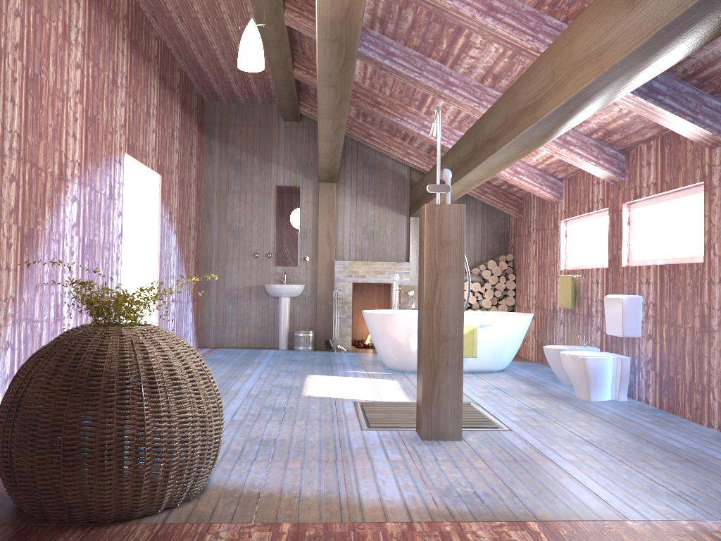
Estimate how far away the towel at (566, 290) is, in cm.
686.4
